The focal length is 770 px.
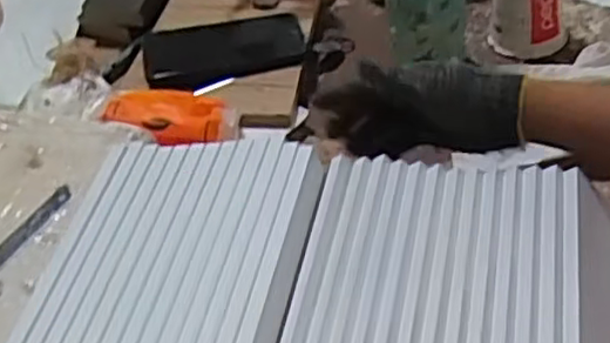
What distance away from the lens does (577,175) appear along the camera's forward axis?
56.3 centimetres

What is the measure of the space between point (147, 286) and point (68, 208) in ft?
0.36

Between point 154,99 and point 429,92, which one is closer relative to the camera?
point 429,92

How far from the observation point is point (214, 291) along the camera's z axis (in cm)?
56.3

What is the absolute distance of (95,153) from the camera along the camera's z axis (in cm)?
67.6

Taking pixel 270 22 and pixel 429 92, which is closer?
pixel 429 92

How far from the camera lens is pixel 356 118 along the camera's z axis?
0.65 metres

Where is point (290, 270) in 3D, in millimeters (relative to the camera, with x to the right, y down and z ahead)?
(-10, 72, 567)

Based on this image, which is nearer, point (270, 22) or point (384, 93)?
point (384, 93)

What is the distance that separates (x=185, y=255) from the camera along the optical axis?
1.901 ft

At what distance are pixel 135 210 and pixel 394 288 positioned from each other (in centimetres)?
20.7

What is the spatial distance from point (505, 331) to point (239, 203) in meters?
0.22

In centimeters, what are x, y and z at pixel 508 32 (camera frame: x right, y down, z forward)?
(21.5, -14.8, 79.9)

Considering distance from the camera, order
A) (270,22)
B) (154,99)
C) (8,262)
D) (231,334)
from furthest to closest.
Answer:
(270,22) → (154,99) → (8,262) → (231,334)

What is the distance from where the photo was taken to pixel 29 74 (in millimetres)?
844

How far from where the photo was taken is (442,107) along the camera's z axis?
0.59 meters

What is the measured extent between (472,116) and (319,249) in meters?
0.15

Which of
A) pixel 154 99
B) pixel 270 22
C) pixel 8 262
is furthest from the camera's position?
pixel 270 22

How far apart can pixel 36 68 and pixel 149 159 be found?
27.7 cm

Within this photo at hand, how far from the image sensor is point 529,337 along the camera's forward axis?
1.684 ft

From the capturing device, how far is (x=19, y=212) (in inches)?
25.58

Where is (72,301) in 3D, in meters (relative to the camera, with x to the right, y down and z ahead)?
(-0.163, 0.091, 0.576)

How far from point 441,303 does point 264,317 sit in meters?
0.12
